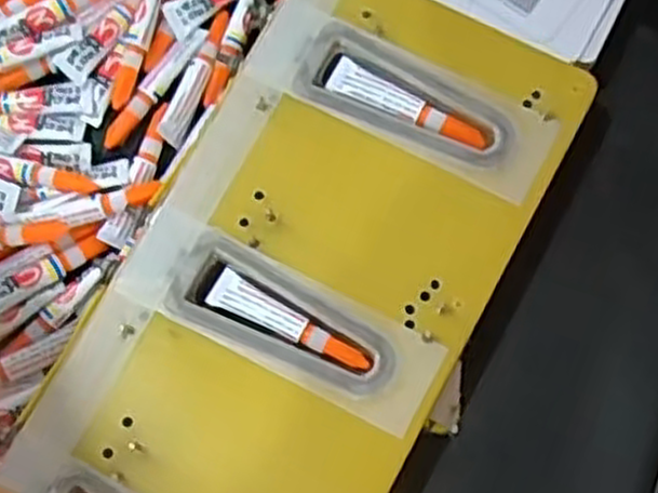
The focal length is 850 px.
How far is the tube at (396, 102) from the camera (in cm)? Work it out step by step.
Opposite edges: (327, 70), (492, 141)
Actual span ~ 9.3 cm
Span in the image = sqrt((492 - 327)**2 + (141 - 70)**2) = 180 px
Depth = focal length * actual span / span in the image = 850 * 9.3 / 180 = 43.9 cm
